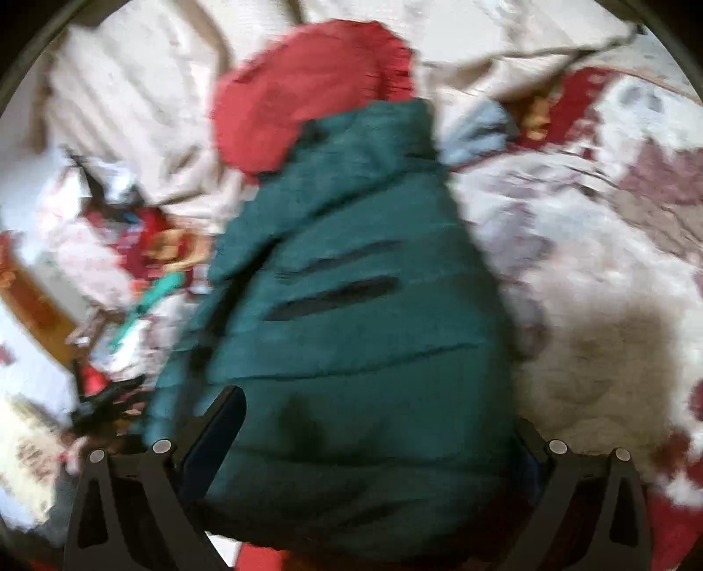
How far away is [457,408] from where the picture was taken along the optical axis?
8.6cm

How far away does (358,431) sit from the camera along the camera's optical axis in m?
0.10

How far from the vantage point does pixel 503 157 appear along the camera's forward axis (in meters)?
0.24

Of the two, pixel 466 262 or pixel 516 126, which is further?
pixel 516 126

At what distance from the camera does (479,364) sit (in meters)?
0.09

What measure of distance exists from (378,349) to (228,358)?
0.14 m

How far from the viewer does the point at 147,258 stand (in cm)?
77.8

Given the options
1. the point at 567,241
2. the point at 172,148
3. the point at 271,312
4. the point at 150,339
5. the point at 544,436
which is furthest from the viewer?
the point at 172,148

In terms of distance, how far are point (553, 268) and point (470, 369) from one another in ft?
0.26

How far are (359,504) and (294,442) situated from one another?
4.5cm

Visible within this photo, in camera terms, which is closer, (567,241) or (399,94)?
(567,241)

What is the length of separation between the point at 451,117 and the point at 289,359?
38.1 cm

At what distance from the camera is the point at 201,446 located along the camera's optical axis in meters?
0.07

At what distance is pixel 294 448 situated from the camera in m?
0.11

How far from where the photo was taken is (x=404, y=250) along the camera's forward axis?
0.536ft

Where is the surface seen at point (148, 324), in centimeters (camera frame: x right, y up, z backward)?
(-62.1, -4.1, -64.3)

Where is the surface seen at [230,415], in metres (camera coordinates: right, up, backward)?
(-0.051, -0.043, -0.097)
